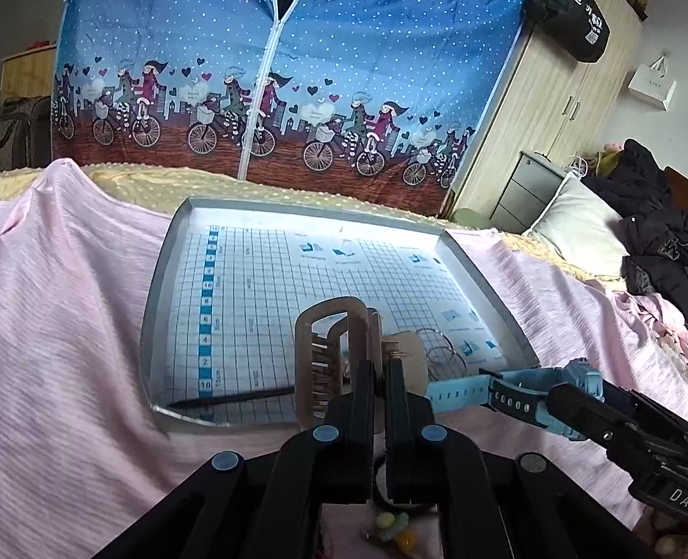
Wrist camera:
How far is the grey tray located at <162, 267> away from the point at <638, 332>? 28.8 inches
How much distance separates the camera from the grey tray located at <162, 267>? 9.6 inches
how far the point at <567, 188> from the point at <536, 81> 19.7 inches
